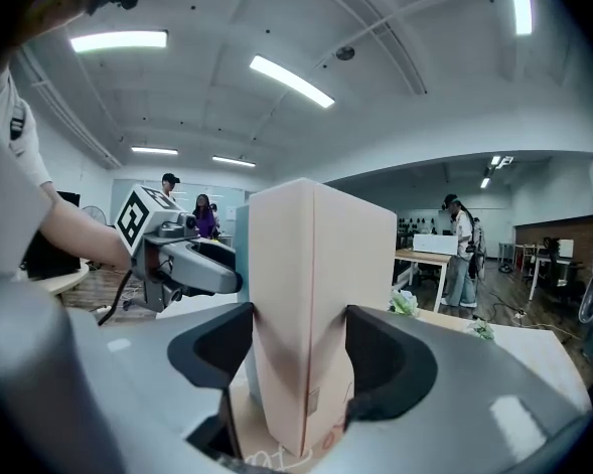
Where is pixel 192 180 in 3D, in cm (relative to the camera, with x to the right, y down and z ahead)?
(-342.4, -182.8, 427.8)

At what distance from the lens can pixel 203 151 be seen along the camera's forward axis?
4208 mm

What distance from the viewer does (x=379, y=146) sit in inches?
89.38

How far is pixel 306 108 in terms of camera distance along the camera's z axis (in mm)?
2642

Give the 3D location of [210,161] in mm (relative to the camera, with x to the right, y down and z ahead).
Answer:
(-2905, -2528, 4426)

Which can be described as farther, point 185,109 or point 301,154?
point 301,154

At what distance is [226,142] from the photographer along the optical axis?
3.861 m

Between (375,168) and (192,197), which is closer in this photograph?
(375,168)

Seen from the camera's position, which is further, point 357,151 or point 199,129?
point 199,129

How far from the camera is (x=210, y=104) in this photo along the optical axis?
7.861 ft

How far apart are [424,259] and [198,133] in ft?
18.103

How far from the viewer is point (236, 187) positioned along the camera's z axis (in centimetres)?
504.3

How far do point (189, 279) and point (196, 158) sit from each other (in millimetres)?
5779

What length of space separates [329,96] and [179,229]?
2389 mm

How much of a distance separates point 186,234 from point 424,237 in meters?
2.461

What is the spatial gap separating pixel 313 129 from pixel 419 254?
11.998 feet

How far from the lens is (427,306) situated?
163.7 centimetres

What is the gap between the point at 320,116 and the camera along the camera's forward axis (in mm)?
2855

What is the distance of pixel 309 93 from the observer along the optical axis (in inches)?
58.75

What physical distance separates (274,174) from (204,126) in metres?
2.920

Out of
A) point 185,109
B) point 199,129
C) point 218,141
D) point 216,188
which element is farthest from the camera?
point 216,188

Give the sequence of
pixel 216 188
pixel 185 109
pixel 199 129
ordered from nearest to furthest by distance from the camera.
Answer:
pixel 185 109, pixel 199 129, pixel 216 188

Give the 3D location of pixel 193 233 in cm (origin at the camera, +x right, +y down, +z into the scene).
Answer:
(-14.1, -0.3, 18.7)
